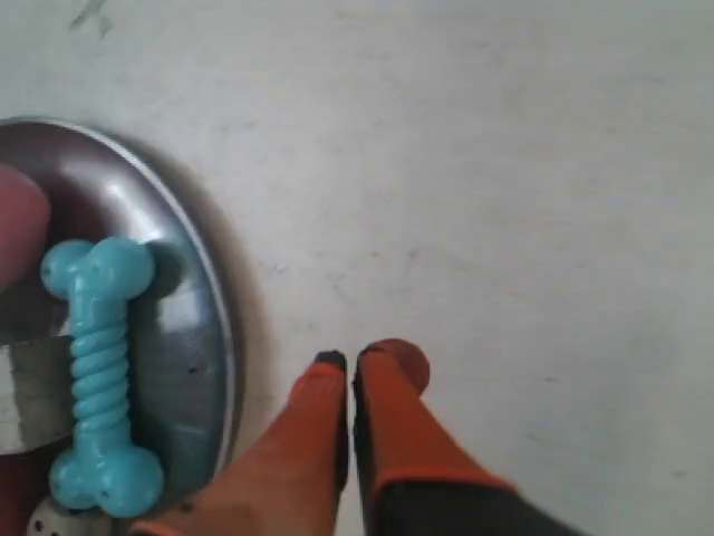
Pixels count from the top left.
- the spot at (445, 24) or the spot at (676, 318) nearer to camera
- the spot at (676, 318)
- Please compute the straight-line distance between the spot at (315, 163) and the spot at (395, 64). In centimeters, please. A rough figure will do.
- 6 centimetres
- What's the depth of the spot at (377, 293) in this frame? In centimeters, please. A rough figure will do.
- 25 centimetres
- Tell me the distance from the viewpoint to the spot at (315, 163). In centimeters, please. A rough figure will do.
- 26 centimetres
- Depth estimate for the spot at (47, 67), please. In centimeters, please. A rough figure will do.
- 34 centimetres
- I want to know how far the spot at (377, 293) is from the spot at (591, 309). In centimeters, please. A rough figure will do.
- 9 centimetres
- Does the spot at (591, 309) appear deeper in the image than the spot at (395, 64)? True or false?
- false
